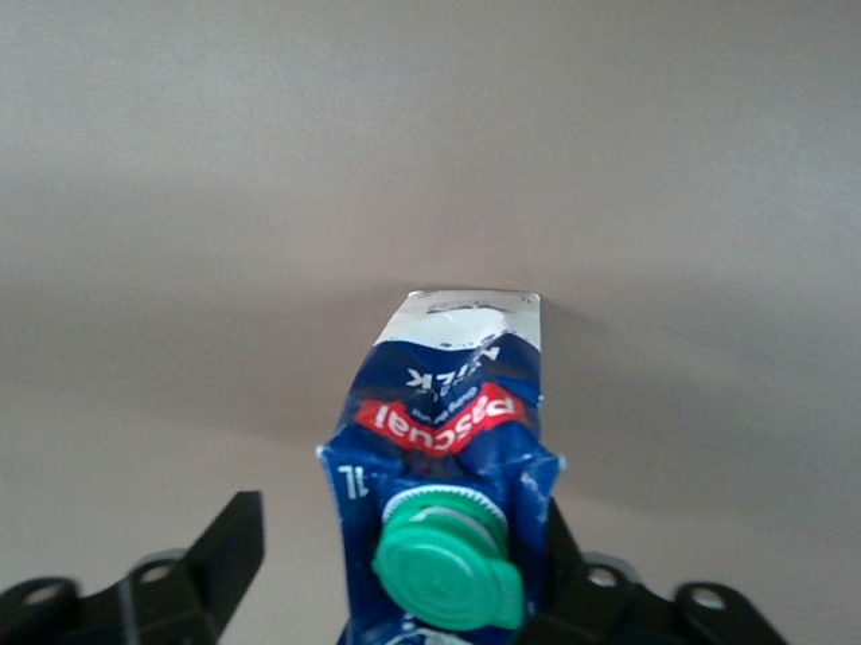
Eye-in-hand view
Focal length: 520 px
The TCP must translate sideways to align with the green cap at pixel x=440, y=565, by 1.2 centimetres to the right.
